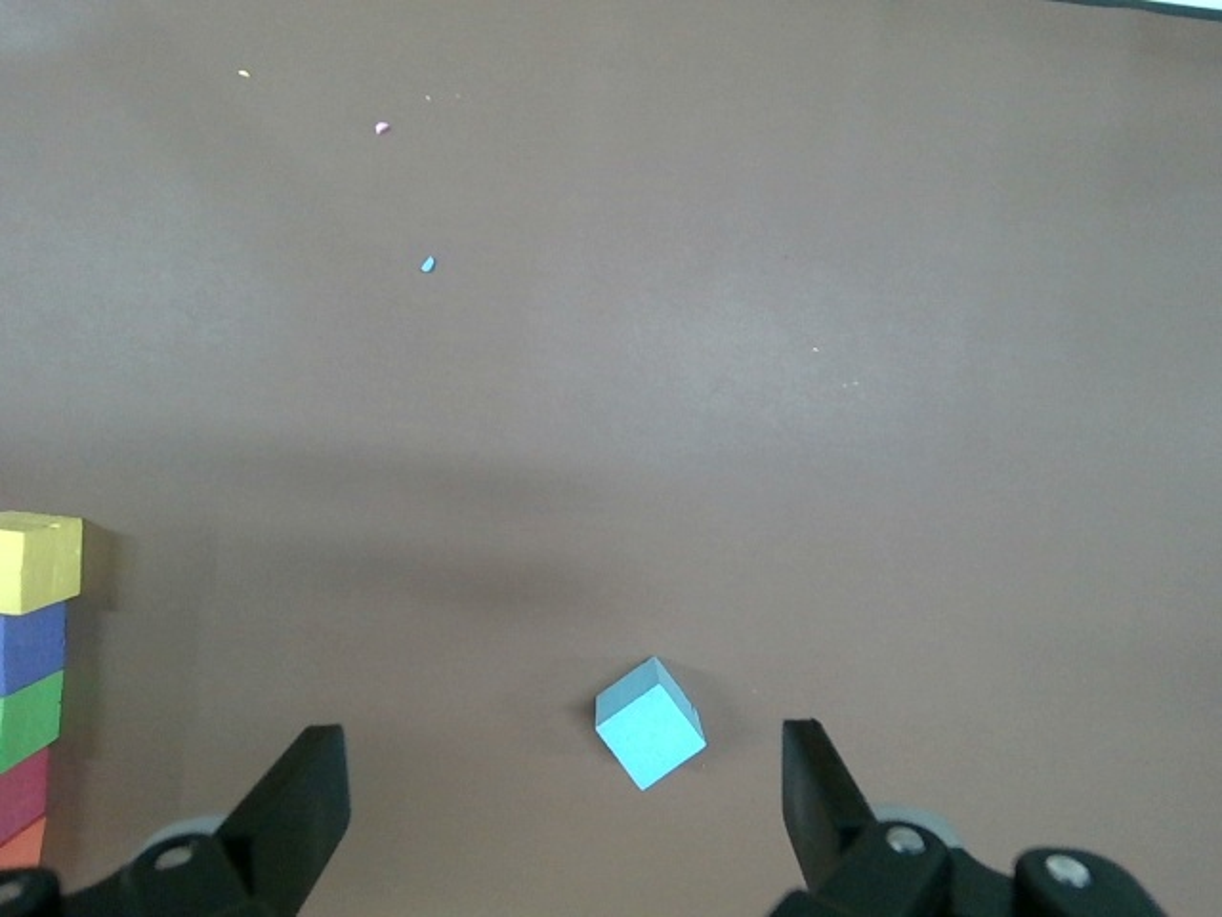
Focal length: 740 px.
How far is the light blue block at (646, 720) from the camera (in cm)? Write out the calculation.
Physical span ≈ 7.4 cm
Edges: (619, 682), (677, 765)
Apparent span = √((677 - 619)² + (765 - 682)²) = 101 px
Depth = focal length · physical span / apparent span = 740 · 7.4 / 101 = 54.2 cm
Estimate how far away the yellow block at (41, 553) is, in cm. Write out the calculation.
Physical span ≈ 7.0 cm
Edges: (41, 514), (41, 606)
Apparent span = 606 - 514 = 92 px
Depth = focal length · physical span / apparent span = 740 · 7.0 / 92 = 56.3 cm
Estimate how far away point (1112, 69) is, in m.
0.55
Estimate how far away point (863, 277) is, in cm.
56.4
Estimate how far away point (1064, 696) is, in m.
0.58
